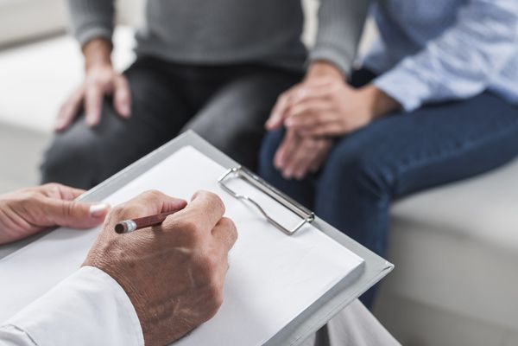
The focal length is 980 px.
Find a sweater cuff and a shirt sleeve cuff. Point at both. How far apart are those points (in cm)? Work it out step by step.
Sweater cuff: pixel (331, 58), depth ≈ 180.0 cm
Shirt sleeve cuff: pixel (403, 87), depth ≈ 168.3 cm
Offset in the image plane ≈ 13.2 cm
Depth offset = 180.0 - 168.3 = 11.7 cm
Distance = √(offset in the image plane² + depth offset²) = √(13.2² + 11.7²) = 17.6 cm
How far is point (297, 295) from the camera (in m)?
1.227
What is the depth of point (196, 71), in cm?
189.6
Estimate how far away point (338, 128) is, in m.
1.666
